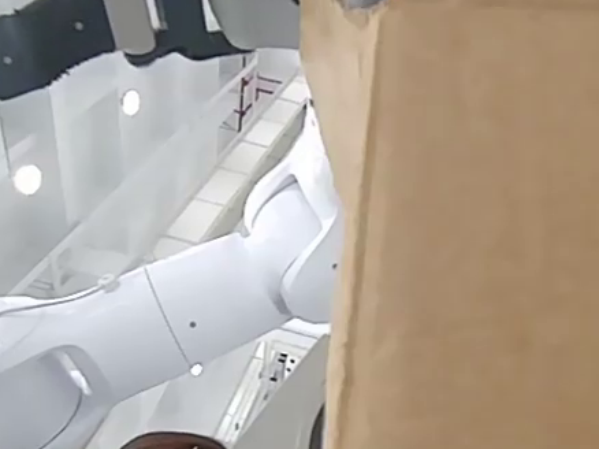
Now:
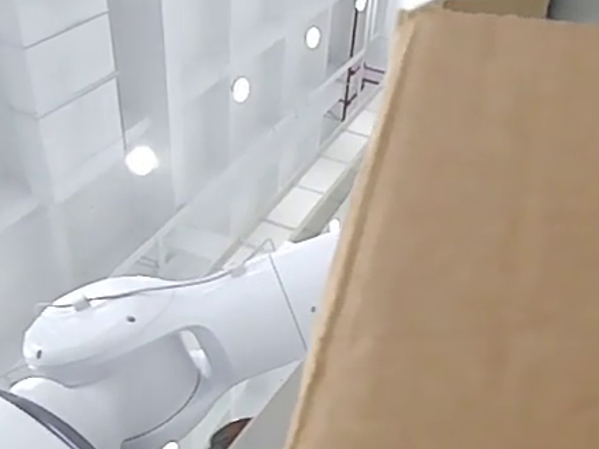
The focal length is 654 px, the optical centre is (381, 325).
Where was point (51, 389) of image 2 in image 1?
out of view
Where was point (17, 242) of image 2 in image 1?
out of view
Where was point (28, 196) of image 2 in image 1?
out of view
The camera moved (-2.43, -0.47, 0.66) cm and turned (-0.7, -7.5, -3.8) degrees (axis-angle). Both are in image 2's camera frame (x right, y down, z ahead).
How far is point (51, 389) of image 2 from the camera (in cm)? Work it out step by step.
In image 1: out of view, so can't triangulate
Estimated depth ≈ 45.8 cm
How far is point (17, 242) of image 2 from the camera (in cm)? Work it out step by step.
In image 1: out of view, so can't triangulate
Estimated depth ≈ 436.3 cm
